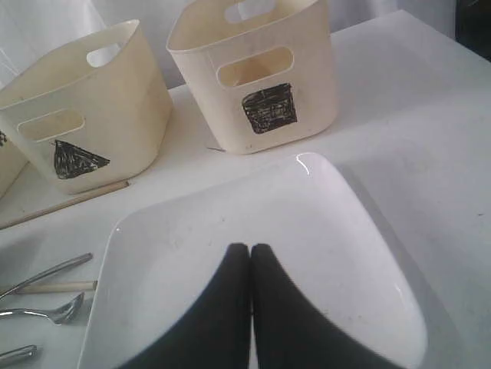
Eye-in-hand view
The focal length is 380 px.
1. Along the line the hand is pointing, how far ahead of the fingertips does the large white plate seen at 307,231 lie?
198 mm
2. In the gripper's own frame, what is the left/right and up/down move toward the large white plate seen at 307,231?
Right 57 mm, down 97 mm
